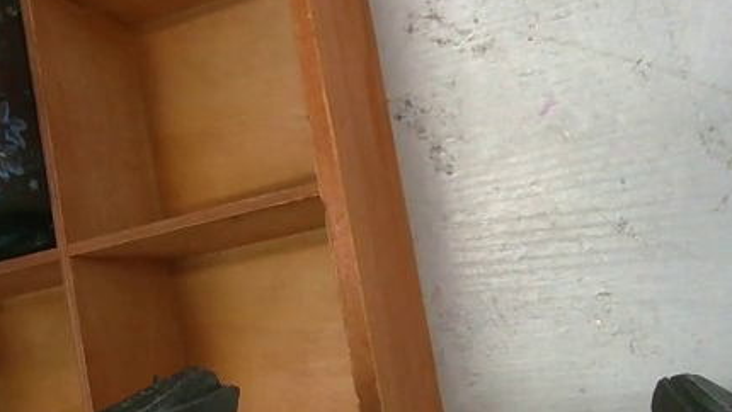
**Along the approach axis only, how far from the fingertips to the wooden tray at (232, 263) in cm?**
8.3 cm in the pointing direction.

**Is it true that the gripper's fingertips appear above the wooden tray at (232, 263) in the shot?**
No.

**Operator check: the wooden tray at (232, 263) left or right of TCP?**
Pretty sure it's left.

